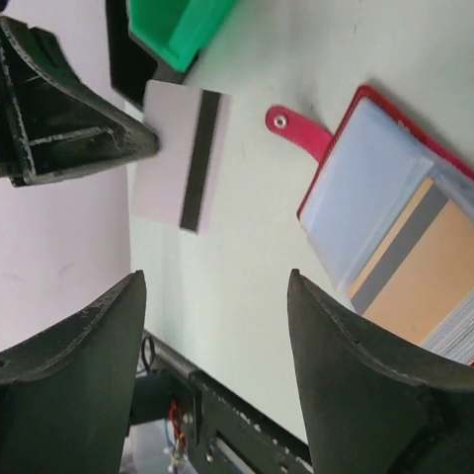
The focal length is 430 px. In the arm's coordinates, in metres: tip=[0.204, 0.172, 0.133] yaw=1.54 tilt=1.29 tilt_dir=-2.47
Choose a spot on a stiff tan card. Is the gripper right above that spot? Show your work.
Stiff tan card: pixel (435, 257)
Spot straight below the gripper: (431, 268)
Error right in the image ≈ 0.002 m
Error up in the image ≈ 0.005 m
Image right, in the arm's axes = (cos(yaw), sin(yaw)) = (cos(1.54), sin(1.54)) = (0.031, 1.000)
Image up, in the arm's axes = (-sin(yaw), cos(yaw)) = (-1.000, 0.031)
Move = error right * image right + error up * image up = 0.002 * (0.031, 1.000) + 0.005 * (-1.000, 0.031) = (-0.005, 0.002) m
New position = tip + move = (0.204, 0.172) + (-0.005, 0.002) = (0.199, 0.174) m
Distance to move = sqrt((-0.005)^2 + 0.002^2) = 0.005 m
Lined up (within 0.02 m)? 0.005 < 0.02, so yes
